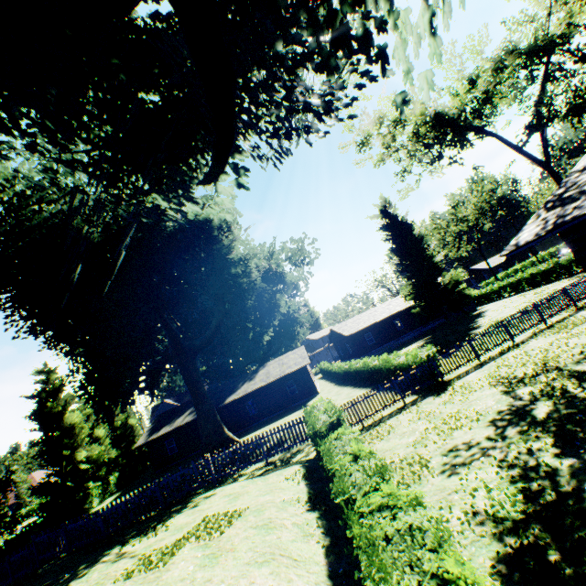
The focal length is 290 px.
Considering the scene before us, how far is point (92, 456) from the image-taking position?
3184 cm

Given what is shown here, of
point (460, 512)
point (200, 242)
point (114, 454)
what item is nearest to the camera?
point (460, 512)

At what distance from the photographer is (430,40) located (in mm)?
5848

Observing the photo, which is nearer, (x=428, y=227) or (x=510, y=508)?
(x=510, y=508)

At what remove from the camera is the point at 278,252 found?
29.2 meters

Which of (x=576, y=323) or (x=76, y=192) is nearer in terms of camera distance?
(x=76, y=192)

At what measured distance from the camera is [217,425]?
89.5 ft

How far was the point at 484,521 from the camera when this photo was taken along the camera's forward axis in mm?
5703

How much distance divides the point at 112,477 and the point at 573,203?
1744 inches

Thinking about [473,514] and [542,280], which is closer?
[473,514]

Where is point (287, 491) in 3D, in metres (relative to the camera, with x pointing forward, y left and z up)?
(9.78, 0.17, -6.62)

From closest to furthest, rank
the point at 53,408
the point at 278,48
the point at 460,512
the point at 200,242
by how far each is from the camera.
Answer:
the point at 278,48, the point at 460,512, the point at 200,242, the point at 53,408

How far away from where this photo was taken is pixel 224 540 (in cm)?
709

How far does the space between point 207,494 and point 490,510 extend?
34.4 feet

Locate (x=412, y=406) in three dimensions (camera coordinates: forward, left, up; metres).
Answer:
(14.26, -5.81, -5.50)

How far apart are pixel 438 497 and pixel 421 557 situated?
4402 mm

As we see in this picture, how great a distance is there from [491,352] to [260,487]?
14.6 m

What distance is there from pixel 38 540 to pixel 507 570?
19.9 metres

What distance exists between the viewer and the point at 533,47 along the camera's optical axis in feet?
55.0

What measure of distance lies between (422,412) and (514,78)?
26135 millimetres

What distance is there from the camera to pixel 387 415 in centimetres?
1466

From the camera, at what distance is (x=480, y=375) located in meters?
13.9

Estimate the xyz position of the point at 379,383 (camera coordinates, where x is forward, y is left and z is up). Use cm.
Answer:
(2327, -687, -716)
